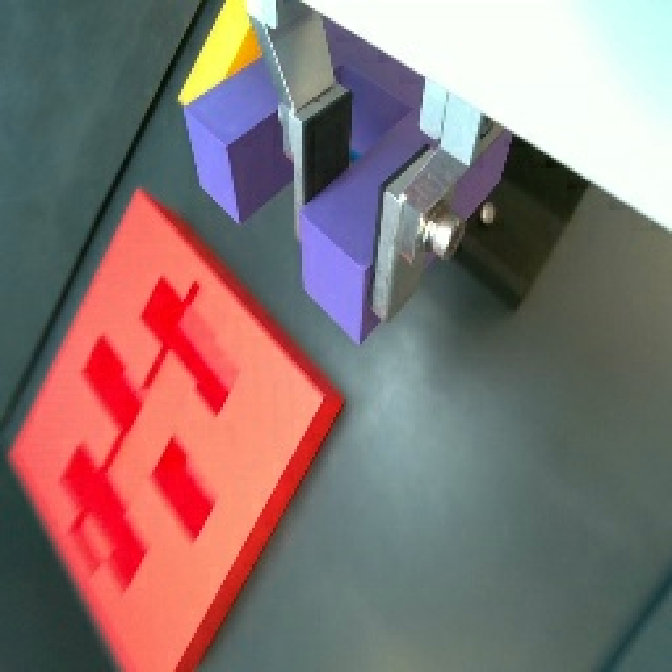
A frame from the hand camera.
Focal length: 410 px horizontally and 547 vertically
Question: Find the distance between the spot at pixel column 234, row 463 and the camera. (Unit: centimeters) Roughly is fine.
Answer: 31

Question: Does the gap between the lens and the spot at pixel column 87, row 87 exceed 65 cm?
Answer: nope

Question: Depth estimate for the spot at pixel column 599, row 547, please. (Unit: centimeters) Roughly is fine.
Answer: 27

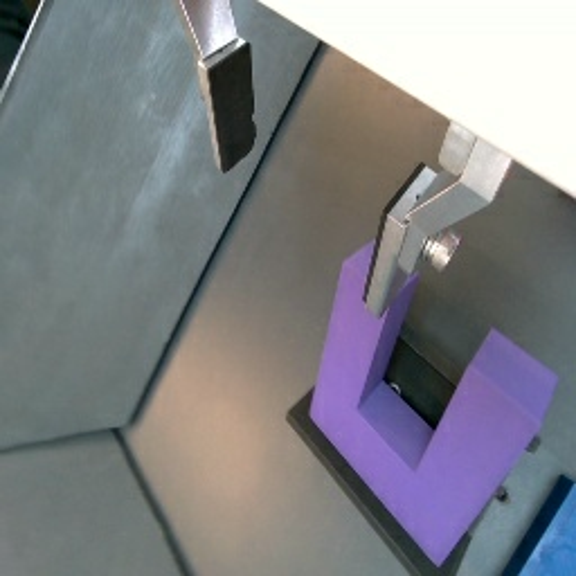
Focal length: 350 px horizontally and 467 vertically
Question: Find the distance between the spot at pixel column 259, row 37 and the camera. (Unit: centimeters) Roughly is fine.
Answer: 32

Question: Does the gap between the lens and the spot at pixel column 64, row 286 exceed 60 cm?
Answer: nope

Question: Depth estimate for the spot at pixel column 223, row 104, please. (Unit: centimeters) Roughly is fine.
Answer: 14

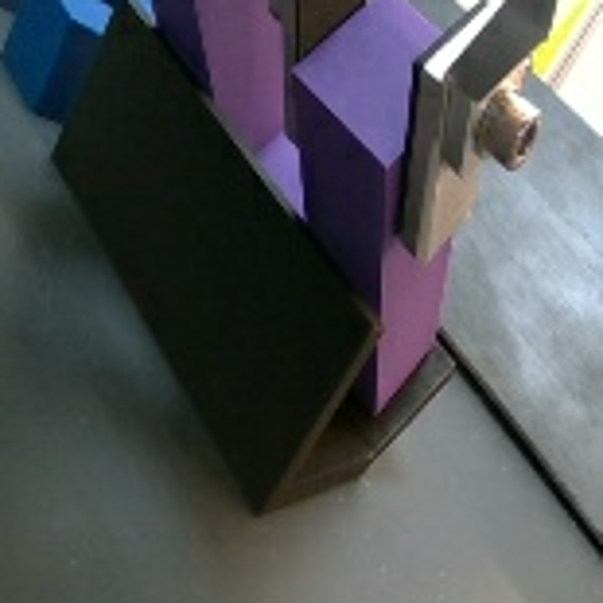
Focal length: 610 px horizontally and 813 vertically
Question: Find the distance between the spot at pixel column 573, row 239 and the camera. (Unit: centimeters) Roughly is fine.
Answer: 40

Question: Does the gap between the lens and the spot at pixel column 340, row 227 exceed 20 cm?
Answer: nope

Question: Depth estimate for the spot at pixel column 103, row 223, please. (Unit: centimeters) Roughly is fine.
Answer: 19

